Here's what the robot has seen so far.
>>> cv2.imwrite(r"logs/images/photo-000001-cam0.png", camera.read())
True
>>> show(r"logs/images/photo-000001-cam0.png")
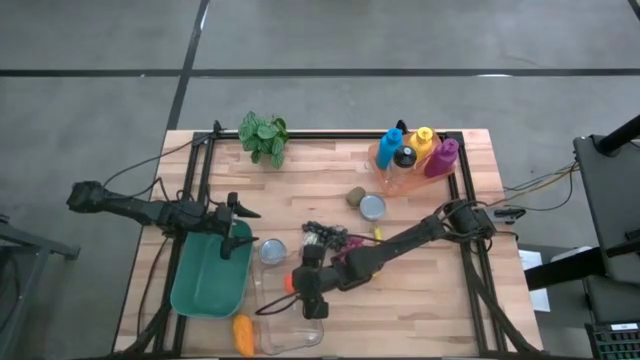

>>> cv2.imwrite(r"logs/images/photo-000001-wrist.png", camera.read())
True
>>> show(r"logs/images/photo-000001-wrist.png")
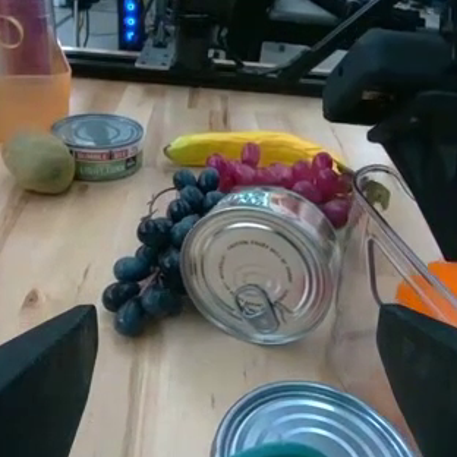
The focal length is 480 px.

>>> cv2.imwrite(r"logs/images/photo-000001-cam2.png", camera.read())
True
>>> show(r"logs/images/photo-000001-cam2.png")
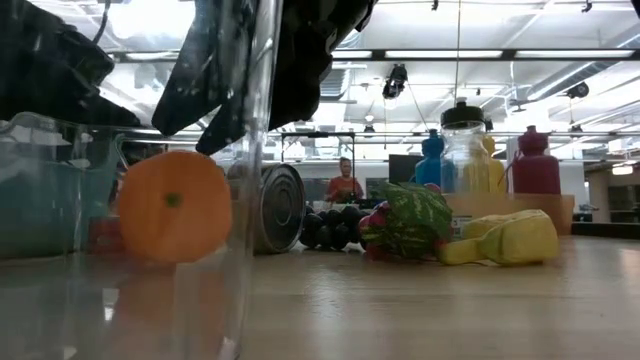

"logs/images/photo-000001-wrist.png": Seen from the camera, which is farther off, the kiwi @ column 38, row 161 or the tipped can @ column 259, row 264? the kiwi
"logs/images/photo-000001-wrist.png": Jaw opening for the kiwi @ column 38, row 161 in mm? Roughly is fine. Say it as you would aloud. fifty-eight millimetres
